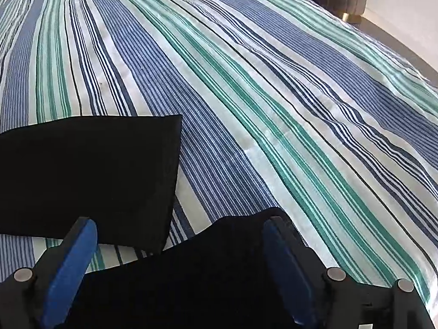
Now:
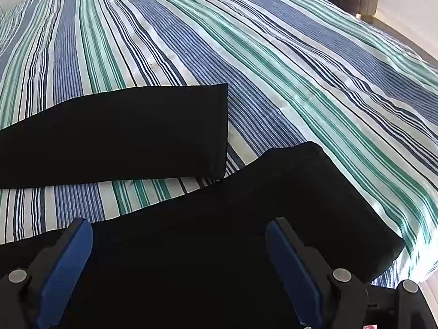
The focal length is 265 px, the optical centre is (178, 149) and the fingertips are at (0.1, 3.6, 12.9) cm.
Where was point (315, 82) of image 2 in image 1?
[294, 110]
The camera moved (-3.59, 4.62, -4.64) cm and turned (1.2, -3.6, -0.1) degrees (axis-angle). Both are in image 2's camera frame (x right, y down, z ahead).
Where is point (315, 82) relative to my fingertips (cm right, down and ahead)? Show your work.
Match in image 1: (294, 110)
Lens distortion: too large to triangulate
Depth ≈ 26.5 cm
Right of the camera ≈ 15.6 cm
Down from the camera ≈ -7.7 cm
From the fingertips = (right, down, depth) − fingertips = (15.6, -7.7, 26.5) − (0.1, 3.6, 12.9) = (15.5, -11.3, 13.6) cm
If I closed now, would that point be between the fingertips? no
